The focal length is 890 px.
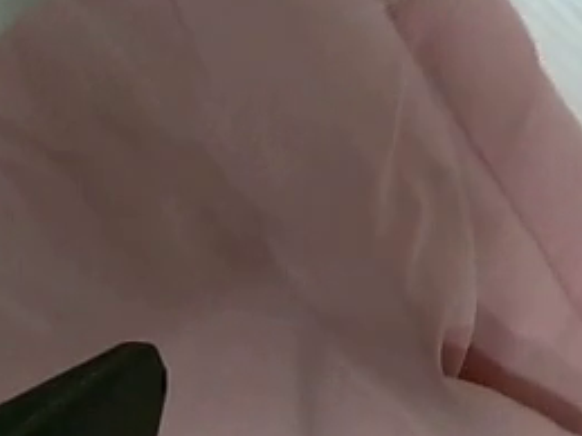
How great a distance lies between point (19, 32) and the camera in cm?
20.8

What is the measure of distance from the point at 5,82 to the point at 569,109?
134 mm

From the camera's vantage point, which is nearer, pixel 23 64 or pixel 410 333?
pixel 23 64

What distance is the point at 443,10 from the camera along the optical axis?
0.207 meters

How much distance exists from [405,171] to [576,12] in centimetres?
5.7

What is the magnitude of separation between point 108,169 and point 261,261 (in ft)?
0.145

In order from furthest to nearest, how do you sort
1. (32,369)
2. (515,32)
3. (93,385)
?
(32,369) > (515,32) > (93,385)

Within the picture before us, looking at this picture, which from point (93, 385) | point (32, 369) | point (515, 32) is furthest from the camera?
point (32, 369)

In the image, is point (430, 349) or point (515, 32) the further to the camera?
point (430, 349)

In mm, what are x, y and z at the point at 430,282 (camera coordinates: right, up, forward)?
(38, -17, 237)

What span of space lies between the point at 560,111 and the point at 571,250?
0.041 meters

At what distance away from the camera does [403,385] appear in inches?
9.99

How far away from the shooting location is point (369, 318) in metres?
0.242

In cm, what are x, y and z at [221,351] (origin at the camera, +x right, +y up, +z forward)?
(-1.8, -3.7, 24.6)

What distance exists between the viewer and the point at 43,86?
212 mm

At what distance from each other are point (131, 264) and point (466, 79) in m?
0.096

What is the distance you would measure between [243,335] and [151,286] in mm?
28

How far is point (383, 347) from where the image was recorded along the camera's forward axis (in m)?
0.247

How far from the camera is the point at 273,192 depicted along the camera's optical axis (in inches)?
8.87

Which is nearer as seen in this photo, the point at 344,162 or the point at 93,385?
the point at 93,385

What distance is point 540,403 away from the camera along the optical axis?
0.259m

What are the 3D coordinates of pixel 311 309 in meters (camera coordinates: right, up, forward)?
(0.006, -0.025, 0.241)

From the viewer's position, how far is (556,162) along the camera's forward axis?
8.86 inches
